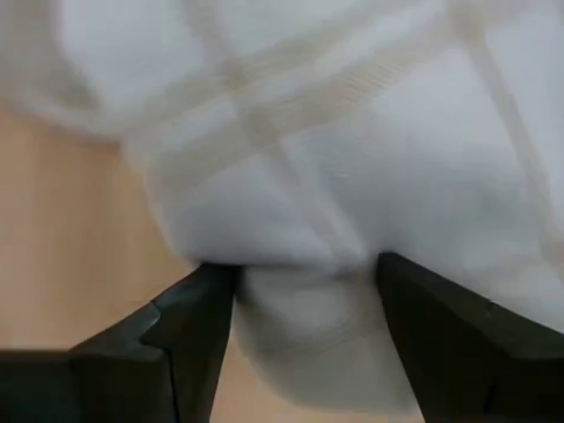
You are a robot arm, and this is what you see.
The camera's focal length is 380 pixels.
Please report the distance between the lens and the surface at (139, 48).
roughly 4.0 in
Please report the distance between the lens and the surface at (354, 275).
roughly 4.2 in
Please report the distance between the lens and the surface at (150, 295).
roughly 4.7 in
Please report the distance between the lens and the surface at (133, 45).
roughly 4.0 in
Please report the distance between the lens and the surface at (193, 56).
roughly 4.0 in
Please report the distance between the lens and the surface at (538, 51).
roughly 4.1 in
